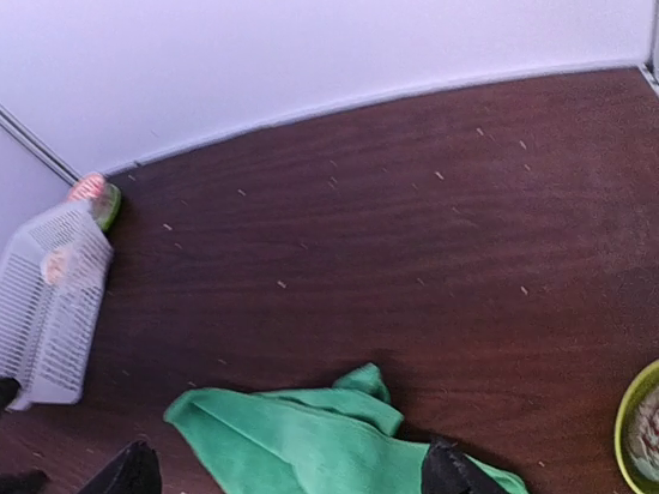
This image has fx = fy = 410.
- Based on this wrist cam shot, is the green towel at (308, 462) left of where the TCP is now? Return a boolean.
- False
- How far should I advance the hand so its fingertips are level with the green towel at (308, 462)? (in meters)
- Looks like 0.132 m.
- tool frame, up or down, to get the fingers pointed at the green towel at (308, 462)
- Shift down.
